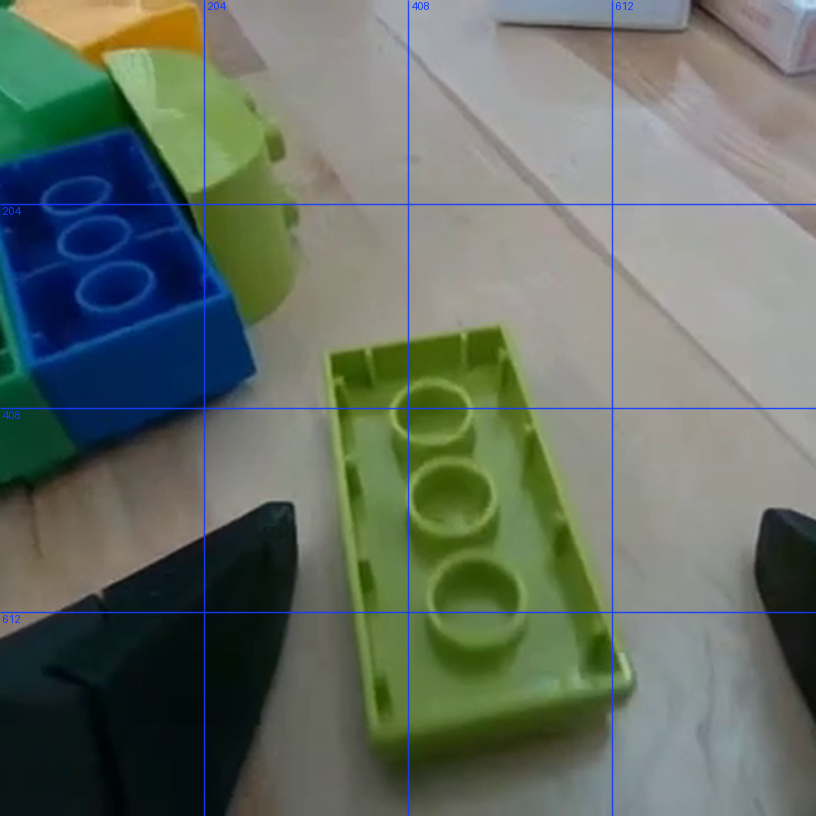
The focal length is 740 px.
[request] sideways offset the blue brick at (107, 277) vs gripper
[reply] 6.6 centimetres left
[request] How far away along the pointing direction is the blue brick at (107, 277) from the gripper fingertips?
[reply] about 2.0 centimetres
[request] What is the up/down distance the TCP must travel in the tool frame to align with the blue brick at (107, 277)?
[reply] 3.5 centimetres up
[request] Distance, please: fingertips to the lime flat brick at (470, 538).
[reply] about 1.0 centimetres
